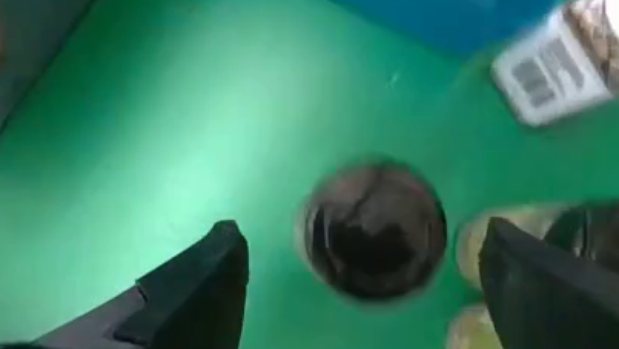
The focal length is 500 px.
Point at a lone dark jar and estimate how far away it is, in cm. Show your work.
Position in the image: (375, 231)
Opposite edges: (371, 160), (371, 302)
Span in the image = 302 - 160 = 142 px
Physical span ≈ 4.2 cm
Depth = focal length * physical span / span in the image = 500 * 4.2 / 142 = 14.8 cm
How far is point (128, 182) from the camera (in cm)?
24.8
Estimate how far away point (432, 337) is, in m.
0.252
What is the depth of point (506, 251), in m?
0.092
